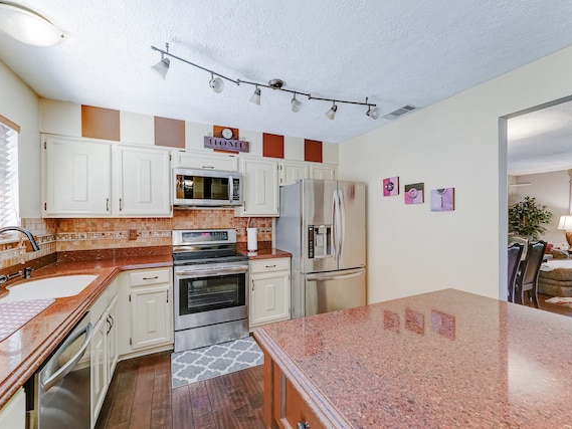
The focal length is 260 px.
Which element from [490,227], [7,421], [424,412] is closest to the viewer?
[424,412]

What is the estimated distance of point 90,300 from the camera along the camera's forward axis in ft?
4.75

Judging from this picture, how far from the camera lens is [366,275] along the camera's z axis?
10.7 feet

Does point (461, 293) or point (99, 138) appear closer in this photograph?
point (461, 293)

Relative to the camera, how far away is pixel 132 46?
1.64 m

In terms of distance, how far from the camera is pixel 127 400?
1.90 metres

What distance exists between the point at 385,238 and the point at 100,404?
2.81 meters

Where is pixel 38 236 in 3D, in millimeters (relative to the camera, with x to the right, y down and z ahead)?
(-2118, 190, 2278)

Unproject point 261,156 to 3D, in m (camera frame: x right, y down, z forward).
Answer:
(-0.30, -0.71, 3.24)

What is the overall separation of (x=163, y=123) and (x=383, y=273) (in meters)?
2.92

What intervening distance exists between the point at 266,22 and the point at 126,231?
2.45 m

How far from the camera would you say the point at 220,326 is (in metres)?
2.69

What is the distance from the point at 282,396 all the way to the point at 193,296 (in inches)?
75.3

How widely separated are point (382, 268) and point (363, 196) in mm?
877

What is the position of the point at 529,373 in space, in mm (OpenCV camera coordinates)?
(680, 444, 735)

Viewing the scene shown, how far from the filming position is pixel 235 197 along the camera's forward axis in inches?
117

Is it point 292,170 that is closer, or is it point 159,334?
point 159,334

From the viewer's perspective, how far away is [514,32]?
1.50 m

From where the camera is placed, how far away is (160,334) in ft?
8.15

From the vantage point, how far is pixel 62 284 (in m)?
1.97

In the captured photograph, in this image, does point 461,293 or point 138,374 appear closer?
point 461,293

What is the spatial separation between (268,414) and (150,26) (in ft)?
6.46

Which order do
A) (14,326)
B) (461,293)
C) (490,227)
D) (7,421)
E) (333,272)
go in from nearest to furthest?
(7,421) → (14,326) → (461,293) → (490,227) → (333,272)
